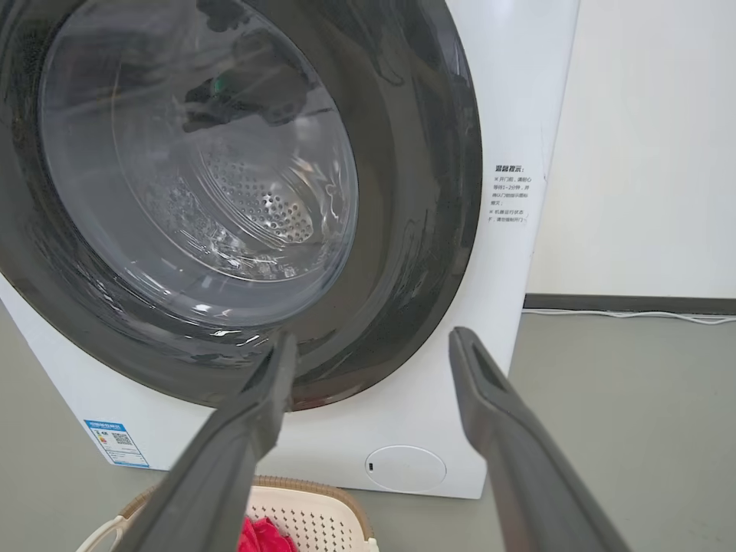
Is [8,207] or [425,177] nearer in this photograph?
[425,177]

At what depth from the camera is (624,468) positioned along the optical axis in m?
0.57

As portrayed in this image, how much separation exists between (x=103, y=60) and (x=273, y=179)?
169 millimetres

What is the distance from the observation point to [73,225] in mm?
380

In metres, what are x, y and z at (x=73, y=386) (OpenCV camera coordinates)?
(-0.413, 0.155, 0.508)

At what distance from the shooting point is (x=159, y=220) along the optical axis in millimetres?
398

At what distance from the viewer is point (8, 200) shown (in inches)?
13.79

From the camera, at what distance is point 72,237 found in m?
0.38

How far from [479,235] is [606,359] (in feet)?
2.03

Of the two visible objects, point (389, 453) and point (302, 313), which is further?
point (389, 453)

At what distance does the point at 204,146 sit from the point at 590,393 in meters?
0.75

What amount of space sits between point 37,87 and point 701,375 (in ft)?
3.51

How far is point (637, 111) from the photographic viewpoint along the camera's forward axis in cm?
61.8

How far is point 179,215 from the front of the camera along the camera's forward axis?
0.40 meters

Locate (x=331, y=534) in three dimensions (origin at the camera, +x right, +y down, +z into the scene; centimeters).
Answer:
(-4.5, 31.9, 45.4)

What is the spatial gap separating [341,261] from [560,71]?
0.22 metres

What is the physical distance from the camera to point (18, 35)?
27.3 centimetres

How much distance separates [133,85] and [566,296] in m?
0.86

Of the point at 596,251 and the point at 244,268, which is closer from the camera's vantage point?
the point at 244,268

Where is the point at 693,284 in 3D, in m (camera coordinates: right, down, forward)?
(0.692, 0.019, 0.776)

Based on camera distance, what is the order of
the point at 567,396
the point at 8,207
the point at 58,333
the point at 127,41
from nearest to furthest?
the point at 127,41, the point at 8,207, the point at 58,333, the point at 567,396

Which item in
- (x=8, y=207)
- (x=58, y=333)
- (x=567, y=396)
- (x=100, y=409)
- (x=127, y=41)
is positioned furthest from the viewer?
(x=567, y=396)

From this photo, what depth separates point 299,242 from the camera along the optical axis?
38.4 centimetres
